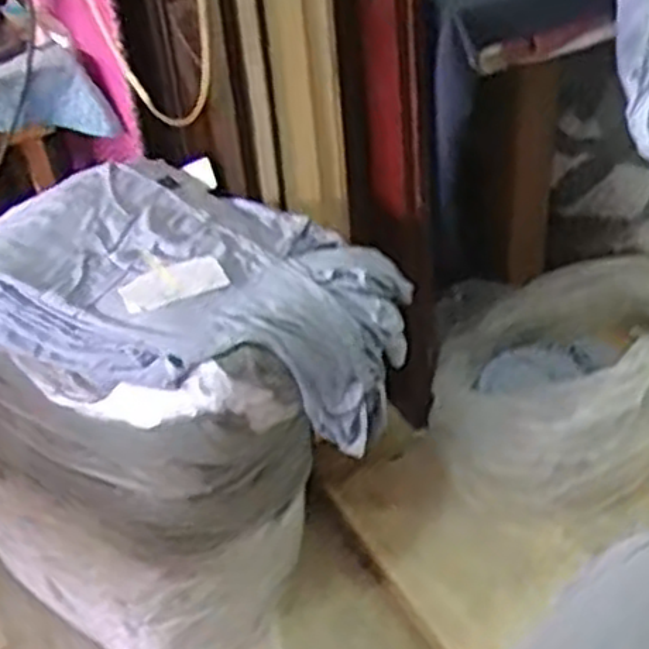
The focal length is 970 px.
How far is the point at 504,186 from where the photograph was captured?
199.1 cm

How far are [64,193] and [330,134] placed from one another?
415mm

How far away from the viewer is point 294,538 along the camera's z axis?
157.4 cm

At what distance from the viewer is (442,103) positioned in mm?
1448

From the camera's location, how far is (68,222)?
133.6 cm

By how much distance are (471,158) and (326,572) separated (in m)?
0.873

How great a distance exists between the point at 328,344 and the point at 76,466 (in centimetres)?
40.6

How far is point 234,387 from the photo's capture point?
49.07 inches

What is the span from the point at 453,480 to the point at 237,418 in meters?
0.530

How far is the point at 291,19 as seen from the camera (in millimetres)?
1379

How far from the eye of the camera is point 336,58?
1.446 metres

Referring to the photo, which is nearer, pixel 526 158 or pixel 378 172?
pixel 378 172

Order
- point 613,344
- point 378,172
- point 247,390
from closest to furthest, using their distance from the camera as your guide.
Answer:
point 247,390
point 378,172
point 613,344

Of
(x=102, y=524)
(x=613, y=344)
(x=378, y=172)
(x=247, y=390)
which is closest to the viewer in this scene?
(x=247, y=390)

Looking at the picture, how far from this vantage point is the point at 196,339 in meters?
1.223

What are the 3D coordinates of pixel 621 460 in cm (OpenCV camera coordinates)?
(48.5, 22.3, 159.7)

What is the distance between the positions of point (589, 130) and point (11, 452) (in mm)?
1240

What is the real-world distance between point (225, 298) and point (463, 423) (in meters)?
0.634

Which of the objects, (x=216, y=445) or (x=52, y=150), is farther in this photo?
(x=52, y=150)

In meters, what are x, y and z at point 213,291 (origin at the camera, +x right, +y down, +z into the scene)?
(-0.145, -0.043, 1.265)

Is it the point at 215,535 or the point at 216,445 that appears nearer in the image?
the point at 216,445

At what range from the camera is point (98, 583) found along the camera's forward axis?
1.471 metres

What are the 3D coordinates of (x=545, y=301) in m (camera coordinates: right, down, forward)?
(0.425, -0.045, 1.875)
